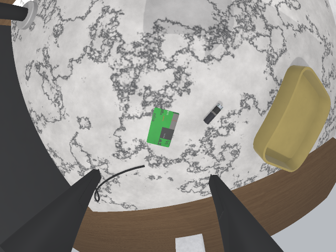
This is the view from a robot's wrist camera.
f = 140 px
the battery at (213, 113) camera distance - 286mm
depth of the card at (162, 127) - 310mm
real distance the bin at (296, 120) to the battery at (213, 113) - 288mm
distance to the bin at (296, 120) minus distance to the surface at (293, 71) - 74mm
